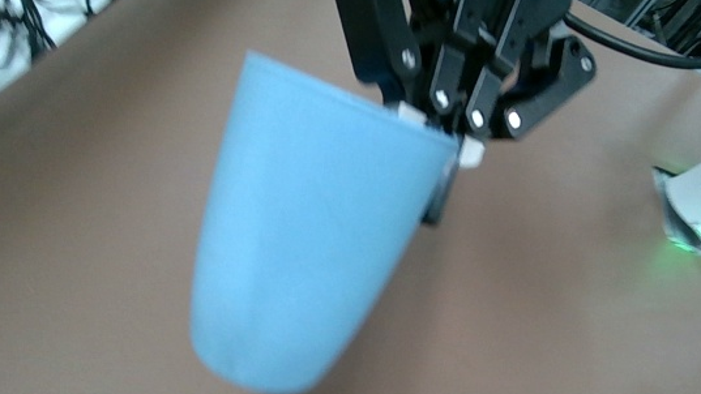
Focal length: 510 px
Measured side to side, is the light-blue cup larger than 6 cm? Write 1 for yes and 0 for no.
1

